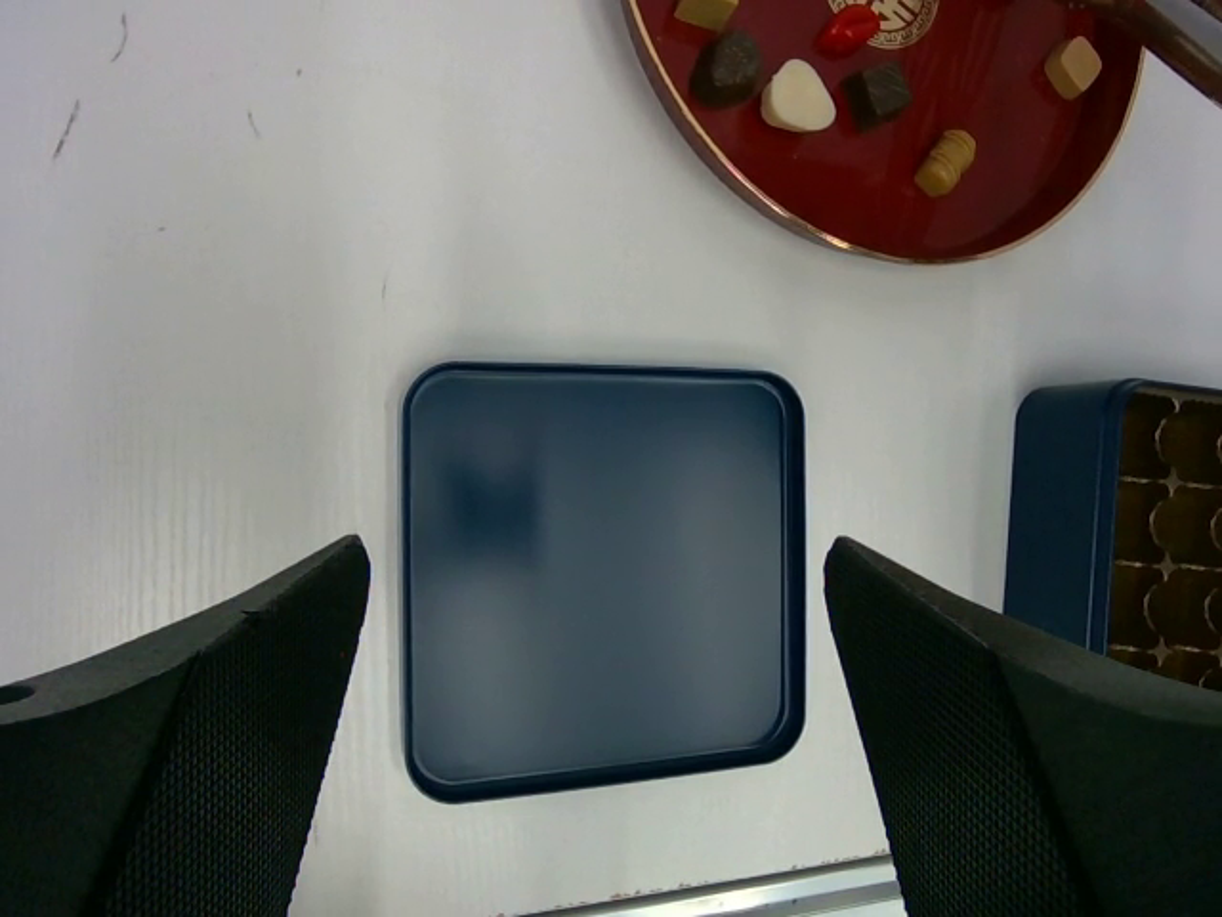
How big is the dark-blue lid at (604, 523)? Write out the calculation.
Physical size ~ 18.8 cm
Edges: (604, 367), (604, 784)
Size in pixels = 784 - 367 = 417 px
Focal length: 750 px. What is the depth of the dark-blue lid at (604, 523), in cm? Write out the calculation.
Depth = focal length * physical size / size in pixels = 750 * 18.8 / 417 = 33.8 cm
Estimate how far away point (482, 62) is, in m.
0.322
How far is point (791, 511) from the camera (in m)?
0.365
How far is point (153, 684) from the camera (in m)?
0.079
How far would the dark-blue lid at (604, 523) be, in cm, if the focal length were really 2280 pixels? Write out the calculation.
Depth = focal length * physical size / size in pixels = 2280 * 18.8 / 417 = 102.8 cm
